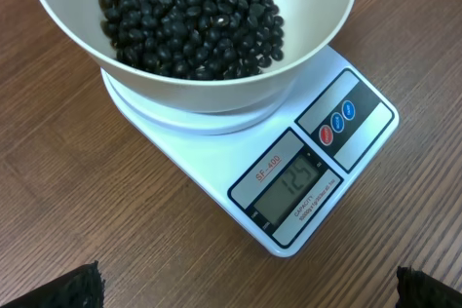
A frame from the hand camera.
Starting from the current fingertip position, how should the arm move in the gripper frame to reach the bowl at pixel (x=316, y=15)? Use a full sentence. The gripper-frame move from the fingertips to the bowl is 38 mm to the right, 74 mm up and 156 mm forward.
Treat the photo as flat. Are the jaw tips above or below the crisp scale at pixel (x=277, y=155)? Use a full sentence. The jaw tips appear below the crisp scale at pixel (x=277, y=155) in the photo.
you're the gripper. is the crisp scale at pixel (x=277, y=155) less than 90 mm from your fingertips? No.
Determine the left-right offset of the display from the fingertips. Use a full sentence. The left/right gap between the gripper fingers and the display measures 26 mm to the right.
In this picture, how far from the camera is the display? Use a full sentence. From the lens, the display is about 222 mm away.
